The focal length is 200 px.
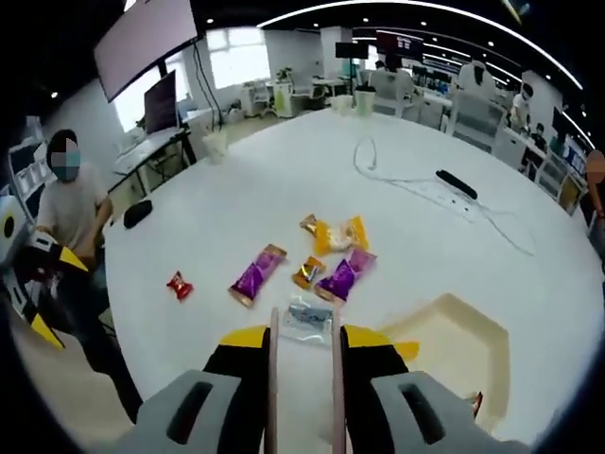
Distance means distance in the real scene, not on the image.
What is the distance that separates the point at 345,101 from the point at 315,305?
89.7 cm

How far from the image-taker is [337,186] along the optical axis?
1.239ft

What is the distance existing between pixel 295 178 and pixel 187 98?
4.514m

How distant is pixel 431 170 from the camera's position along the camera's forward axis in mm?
411

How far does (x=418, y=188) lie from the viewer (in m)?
0.361

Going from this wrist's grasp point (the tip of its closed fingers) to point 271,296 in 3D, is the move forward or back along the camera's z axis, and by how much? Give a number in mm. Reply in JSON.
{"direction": "forward", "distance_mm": 107}

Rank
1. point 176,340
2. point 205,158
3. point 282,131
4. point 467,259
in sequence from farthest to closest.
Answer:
point 282,131
point 205,158
point 467,259
point 176,340

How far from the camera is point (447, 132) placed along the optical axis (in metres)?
1.158

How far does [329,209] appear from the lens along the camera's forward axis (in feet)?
1.094

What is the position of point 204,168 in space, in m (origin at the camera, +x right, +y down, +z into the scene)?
(-0.296, -0.192, 0.514)

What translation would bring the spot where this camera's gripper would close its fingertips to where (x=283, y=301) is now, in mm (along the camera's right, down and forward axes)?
(-38, 25, 102)

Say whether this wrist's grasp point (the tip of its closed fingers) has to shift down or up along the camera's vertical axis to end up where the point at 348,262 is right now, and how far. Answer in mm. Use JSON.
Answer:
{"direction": "up", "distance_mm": 21}

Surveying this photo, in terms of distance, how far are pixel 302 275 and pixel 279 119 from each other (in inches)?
155.89

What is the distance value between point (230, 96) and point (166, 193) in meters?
4.676

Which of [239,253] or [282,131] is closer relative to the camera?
[239,253]

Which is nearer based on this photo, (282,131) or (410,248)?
(410,248)

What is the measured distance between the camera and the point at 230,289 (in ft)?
0.778

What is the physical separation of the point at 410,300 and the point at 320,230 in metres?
0.152

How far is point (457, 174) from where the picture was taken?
0.401 metres

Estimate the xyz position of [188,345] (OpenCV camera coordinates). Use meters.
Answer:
(-0.145, 0.139, 0.189)

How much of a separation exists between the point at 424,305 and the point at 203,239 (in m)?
0.347

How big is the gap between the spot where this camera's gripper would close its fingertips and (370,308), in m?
0.110

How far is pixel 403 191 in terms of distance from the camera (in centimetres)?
35.7

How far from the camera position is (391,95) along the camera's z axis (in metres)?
1.520

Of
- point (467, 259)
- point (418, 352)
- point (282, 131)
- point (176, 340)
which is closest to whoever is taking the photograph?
point (418, 352)

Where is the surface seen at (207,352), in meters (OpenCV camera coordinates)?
(-0.115, 0.140, 0.185)

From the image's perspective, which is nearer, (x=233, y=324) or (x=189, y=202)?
(x=233, y=324)
